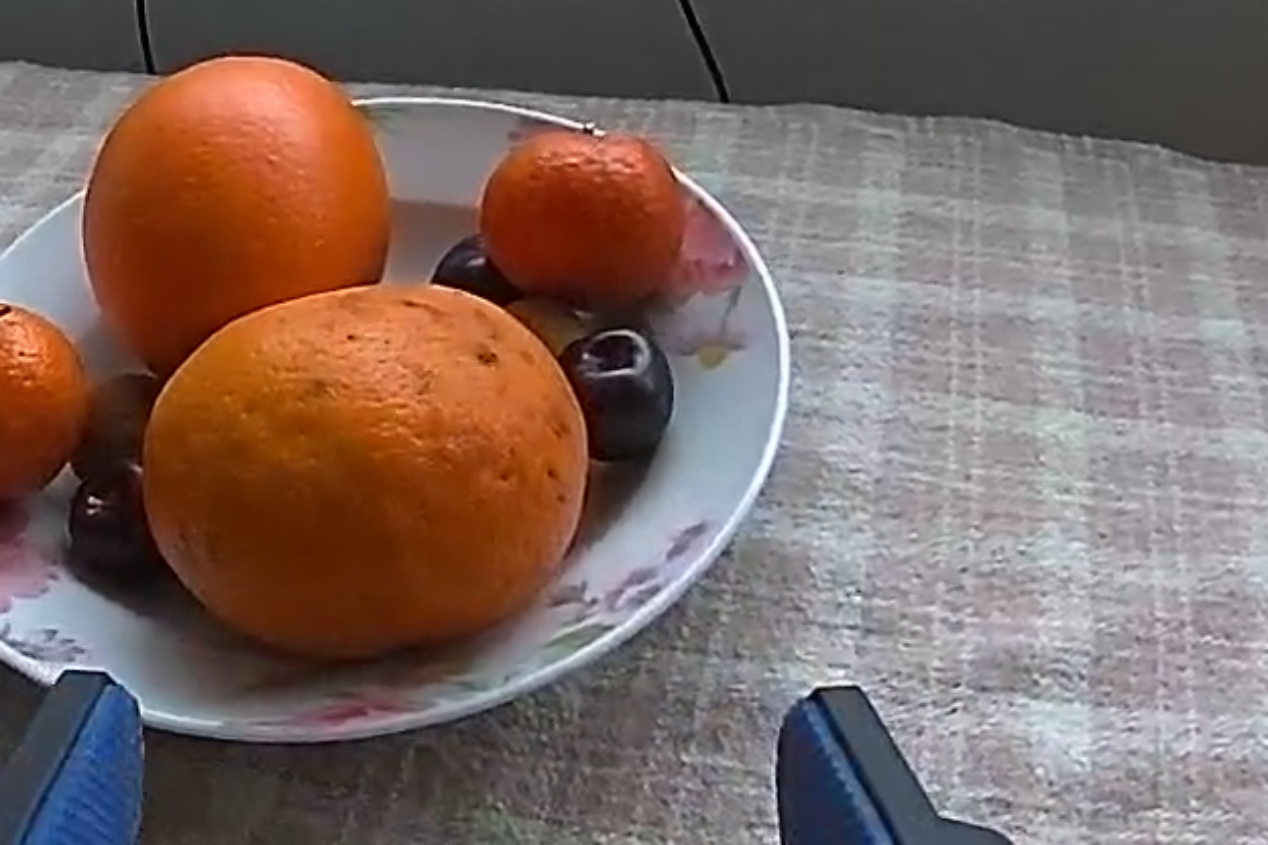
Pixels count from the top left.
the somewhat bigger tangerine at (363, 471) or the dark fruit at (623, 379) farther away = The dark fruit
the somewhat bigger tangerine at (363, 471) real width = 71 mm
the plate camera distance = 217 mm
